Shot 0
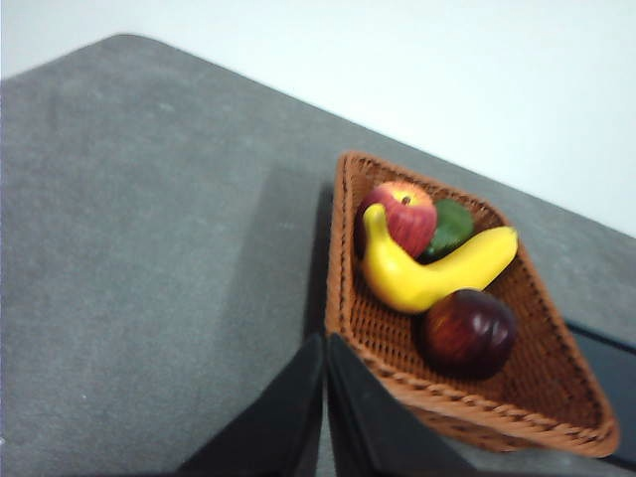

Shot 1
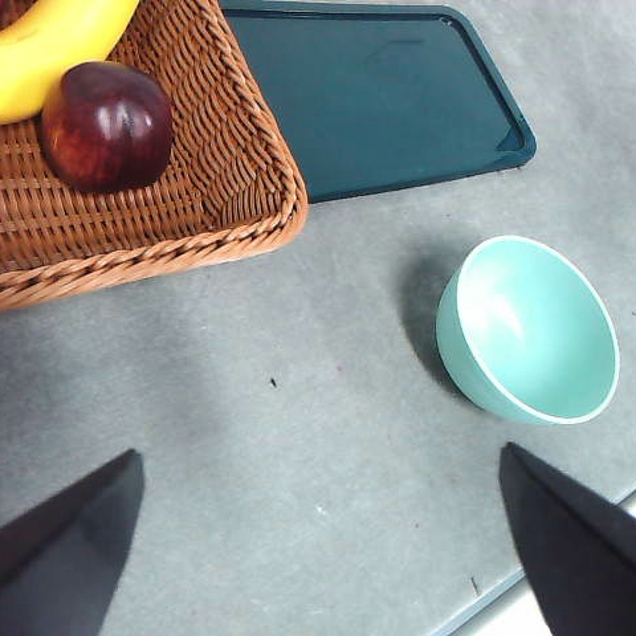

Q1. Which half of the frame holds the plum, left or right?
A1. left

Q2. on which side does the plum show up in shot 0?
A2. right

